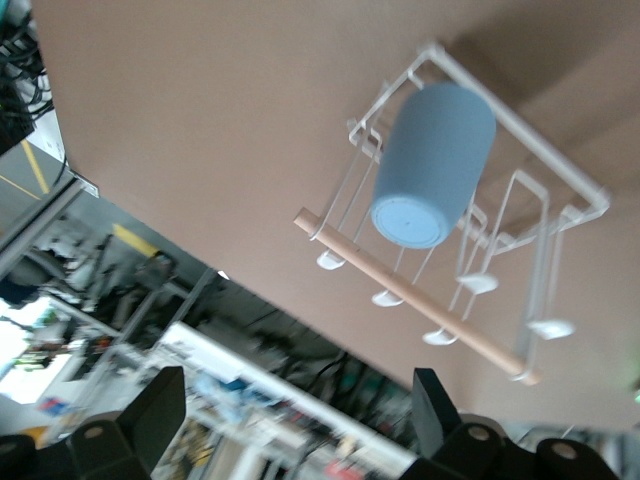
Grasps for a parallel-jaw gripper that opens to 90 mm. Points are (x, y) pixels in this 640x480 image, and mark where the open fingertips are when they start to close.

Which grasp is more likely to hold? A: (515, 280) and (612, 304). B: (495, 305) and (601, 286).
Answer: A

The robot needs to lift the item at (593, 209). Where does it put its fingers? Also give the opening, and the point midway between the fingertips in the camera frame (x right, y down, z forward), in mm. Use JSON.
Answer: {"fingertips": [[508, 294], [589, 295]], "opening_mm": 58, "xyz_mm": [177, 40, 306]}

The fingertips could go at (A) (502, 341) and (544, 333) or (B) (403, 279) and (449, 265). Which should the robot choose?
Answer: B

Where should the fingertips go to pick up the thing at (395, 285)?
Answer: [[421, 283], [447, 273]]

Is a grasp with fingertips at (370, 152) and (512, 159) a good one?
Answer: No

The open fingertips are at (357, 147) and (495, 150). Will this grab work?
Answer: No

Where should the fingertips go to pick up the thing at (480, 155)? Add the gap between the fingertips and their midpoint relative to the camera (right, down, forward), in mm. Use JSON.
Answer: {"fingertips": [[365, 164], [485, 204]], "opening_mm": 83, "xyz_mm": [68, -41, 259]}

